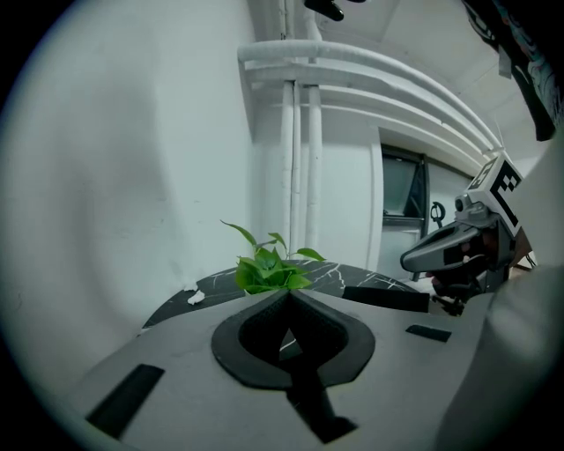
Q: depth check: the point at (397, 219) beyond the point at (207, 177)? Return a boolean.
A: True
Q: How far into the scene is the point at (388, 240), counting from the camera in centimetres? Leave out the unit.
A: 132.4
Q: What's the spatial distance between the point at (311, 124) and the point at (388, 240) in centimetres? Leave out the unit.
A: 144.3
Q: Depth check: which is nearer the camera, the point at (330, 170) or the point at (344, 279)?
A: point at (344, 279)
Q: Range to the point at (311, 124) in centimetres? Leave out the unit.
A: 78.7
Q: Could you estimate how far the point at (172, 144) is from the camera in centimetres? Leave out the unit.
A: 29.0
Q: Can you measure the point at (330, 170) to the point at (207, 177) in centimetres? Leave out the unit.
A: 87.0
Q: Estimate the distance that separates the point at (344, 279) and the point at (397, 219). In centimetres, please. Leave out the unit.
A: 137.9
